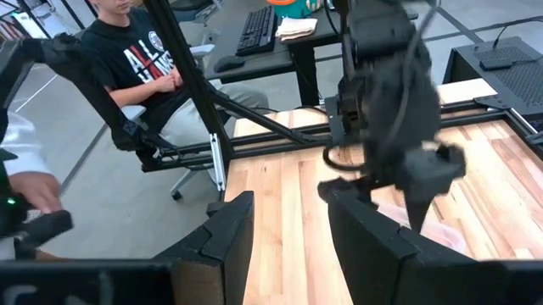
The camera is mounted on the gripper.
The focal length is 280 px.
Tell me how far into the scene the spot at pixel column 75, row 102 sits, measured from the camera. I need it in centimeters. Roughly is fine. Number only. 339
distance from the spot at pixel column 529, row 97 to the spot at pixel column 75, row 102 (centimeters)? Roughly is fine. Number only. 415
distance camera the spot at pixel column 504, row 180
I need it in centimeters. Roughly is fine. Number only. 58
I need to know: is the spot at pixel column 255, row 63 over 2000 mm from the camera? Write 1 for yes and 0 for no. 0
